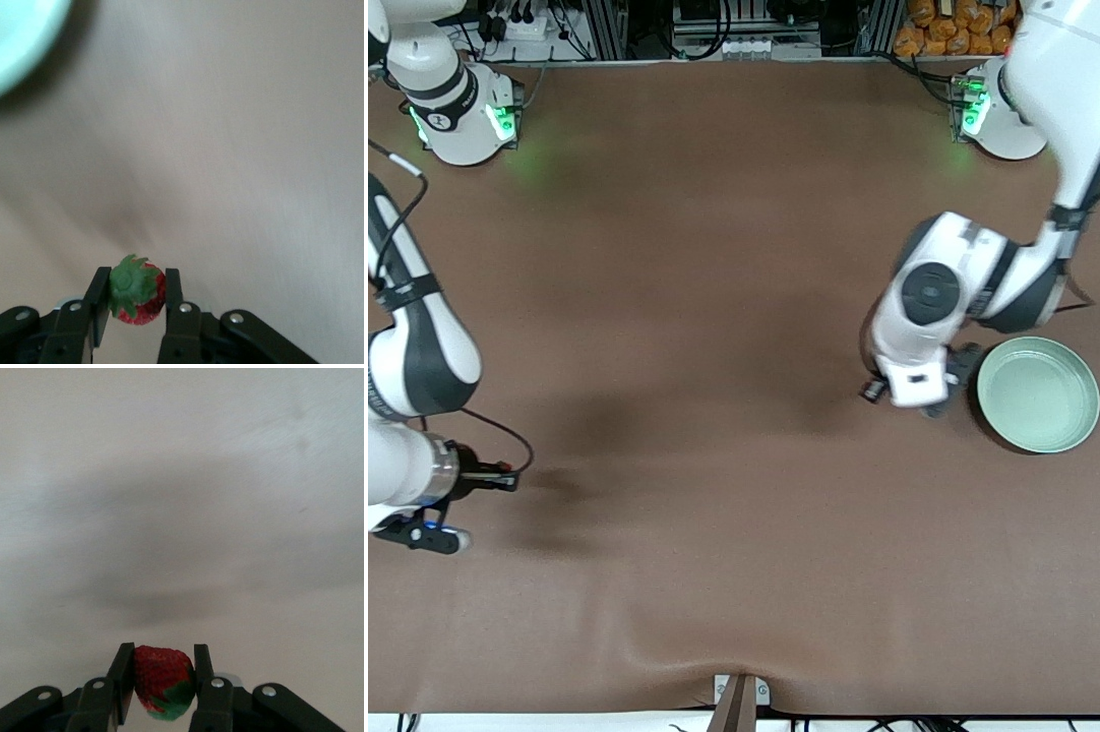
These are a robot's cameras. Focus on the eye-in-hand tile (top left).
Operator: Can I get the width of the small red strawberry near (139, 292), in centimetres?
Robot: 2.7
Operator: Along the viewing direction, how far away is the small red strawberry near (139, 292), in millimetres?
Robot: 134
